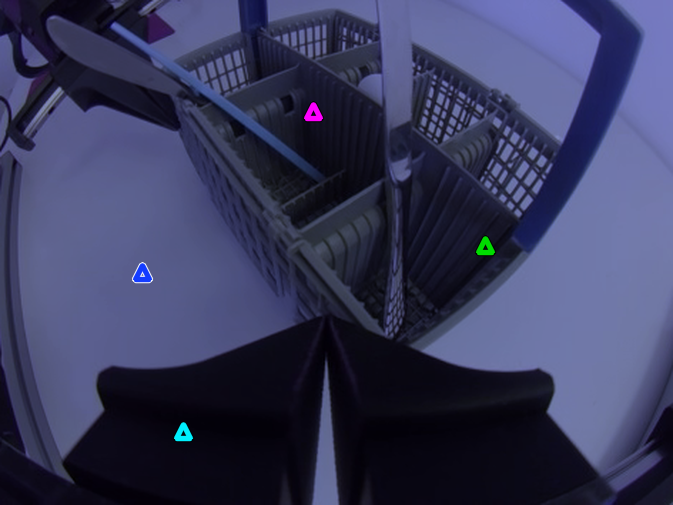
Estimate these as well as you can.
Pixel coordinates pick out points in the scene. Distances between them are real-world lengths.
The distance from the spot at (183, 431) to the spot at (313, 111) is 189 millimetres.
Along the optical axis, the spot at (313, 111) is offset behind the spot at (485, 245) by 54 millimetres.
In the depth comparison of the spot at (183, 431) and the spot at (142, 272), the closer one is the spot at (183, 431).
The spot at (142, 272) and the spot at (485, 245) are 242 millimetres apart.
